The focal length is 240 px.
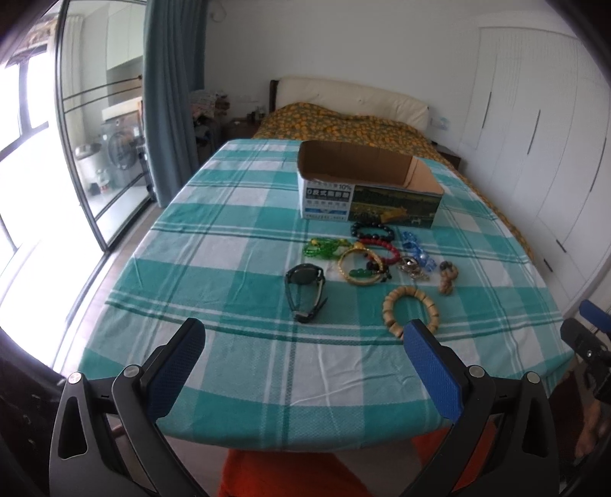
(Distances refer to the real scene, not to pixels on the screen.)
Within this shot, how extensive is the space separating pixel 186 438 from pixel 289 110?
2367 millimetres

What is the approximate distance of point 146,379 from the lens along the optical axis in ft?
0.203

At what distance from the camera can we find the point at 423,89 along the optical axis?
194.6cm

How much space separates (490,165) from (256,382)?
9.332 feet

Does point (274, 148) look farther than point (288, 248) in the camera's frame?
Yes

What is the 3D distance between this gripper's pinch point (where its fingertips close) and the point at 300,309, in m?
0.163

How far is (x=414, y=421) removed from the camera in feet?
0.602

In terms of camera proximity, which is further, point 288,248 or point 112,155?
point 112,155

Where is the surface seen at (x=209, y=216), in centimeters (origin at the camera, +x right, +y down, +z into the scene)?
(-17.8, -7.0, 42.1)

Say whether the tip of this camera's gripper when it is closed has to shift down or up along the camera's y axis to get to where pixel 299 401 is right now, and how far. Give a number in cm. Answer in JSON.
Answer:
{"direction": "down", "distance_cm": 11.3}

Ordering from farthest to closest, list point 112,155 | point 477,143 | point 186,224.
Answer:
point 477,143
point 112,155
point 186,224

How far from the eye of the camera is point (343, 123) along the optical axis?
1964 millimetres

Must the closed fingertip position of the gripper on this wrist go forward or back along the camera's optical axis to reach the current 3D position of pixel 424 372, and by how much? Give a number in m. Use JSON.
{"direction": "back", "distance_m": 0.047}

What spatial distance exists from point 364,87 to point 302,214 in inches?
91.21

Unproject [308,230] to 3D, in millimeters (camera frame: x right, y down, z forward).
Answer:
(9, -39, 409)

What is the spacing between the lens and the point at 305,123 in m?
1.909

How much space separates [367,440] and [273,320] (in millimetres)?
178

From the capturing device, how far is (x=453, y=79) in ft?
5.826

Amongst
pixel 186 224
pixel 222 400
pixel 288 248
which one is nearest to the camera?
pixel 222 400

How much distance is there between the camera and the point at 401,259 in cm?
35.7

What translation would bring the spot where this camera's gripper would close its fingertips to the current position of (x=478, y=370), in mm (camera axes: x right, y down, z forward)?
(68, 11, -66)

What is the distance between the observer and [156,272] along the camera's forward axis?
1.013 ft

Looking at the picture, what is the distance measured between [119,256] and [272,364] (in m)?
1.693

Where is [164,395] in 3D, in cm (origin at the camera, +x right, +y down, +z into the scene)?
(-5.3, 5.5, 6.7)

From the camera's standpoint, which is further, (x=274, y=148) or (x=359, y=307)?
(x=274, y=148)

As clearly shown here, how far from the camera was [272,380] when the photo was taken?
21.8 cm

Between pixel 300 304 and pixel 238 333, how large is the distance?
0.086 meters
